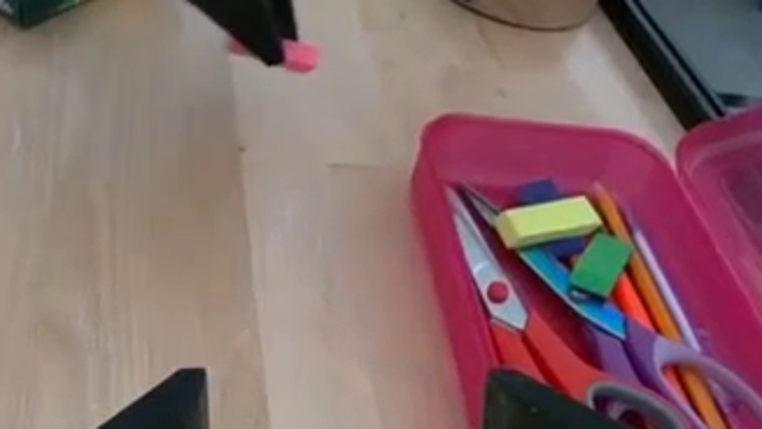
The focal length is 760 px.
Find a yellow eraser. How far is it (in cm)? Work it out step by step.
Location: (565, 217)
Opposite edges: (498, 231), (594, 213)
Size in the image = √((594 - 498)² + (231 - 213)²) = 98 px
True size ≈ 5.0 cm
Distance from the camera = focal length × true size / size in the image = 760 × 5.0 / 98 = 38.8 cm
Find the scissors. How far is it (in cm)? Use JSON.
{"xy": [534, 353], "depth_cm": 33.0}
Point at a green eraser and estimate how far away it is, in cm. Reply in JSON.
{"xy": [607, 252], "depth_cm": 37.0}
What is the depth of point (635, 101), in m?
0.507
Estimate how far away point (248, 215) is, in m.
0.373
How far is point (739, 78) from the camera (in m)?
2.274
